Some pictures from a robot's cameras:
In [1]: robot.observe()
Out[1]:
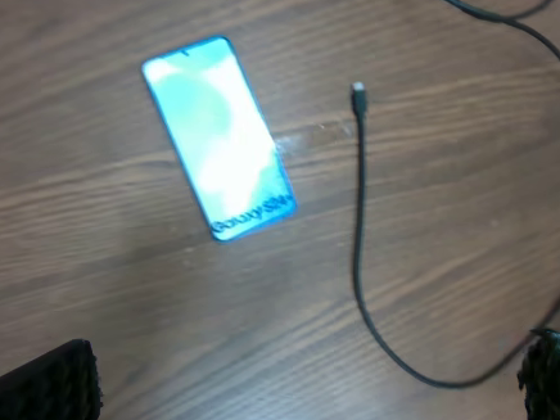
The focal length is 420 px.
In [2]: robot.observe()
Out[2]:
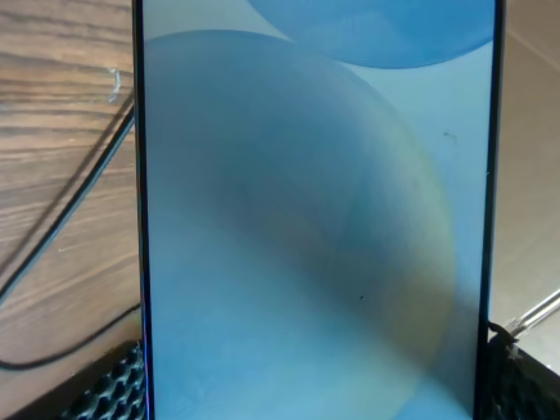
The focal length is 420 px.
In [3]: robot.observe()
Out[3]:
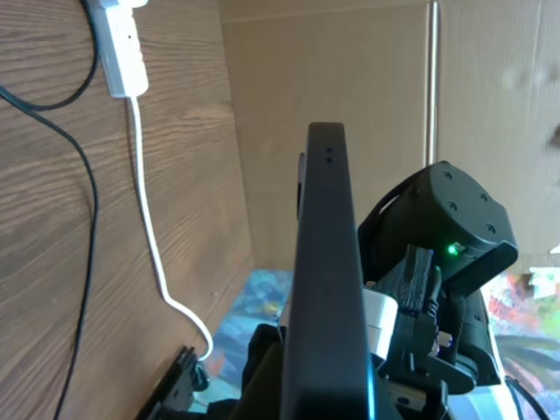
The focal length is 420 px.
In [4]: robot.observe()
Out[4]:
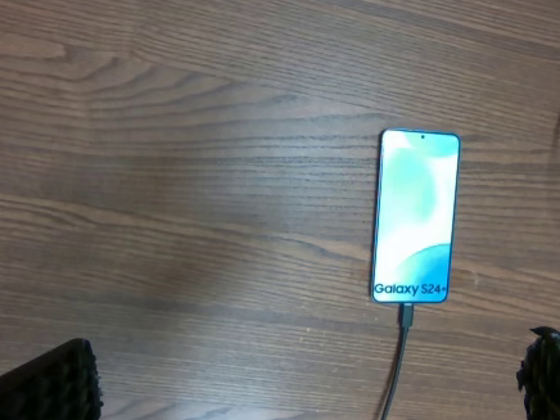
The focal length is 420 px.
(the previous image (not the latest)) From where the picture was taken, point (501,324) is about 102cm away.
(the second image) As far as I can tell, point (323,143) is 8cm from the camera.
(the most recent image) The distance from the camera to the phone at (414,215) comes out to 37cm.
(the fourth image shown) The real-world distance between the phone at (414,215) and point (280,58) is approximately 18cm.
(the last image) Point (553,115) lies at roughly 39cm from the camera.
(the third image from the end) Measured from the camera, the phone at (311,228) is 8cm away.
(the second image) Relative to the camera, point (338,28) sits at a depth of 7cm.
